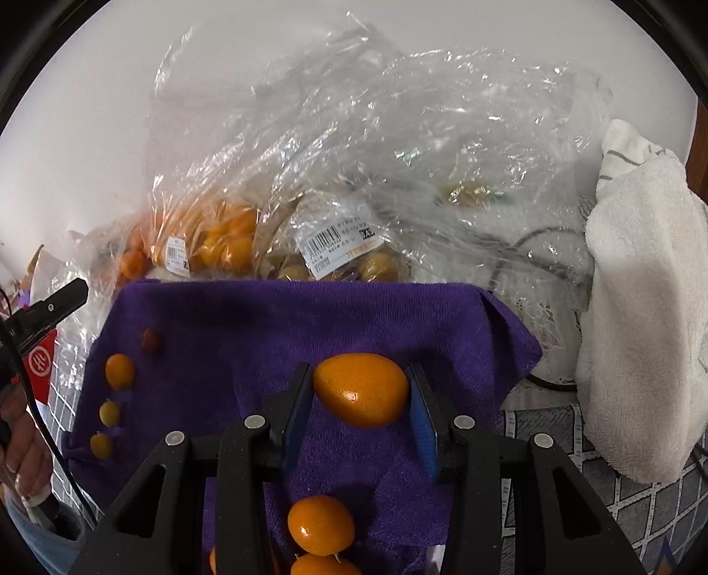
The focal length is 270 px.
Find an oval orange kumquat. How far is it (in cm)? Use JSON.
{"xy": [361, 392], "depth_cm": 9.7}
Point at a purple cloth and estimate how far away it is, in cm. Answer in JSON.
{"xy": [248, 319], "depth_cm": 17.4}
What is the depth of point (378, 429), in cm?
13.1
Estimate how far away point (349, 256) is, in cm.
17.1
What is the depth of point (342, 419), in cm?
10.0
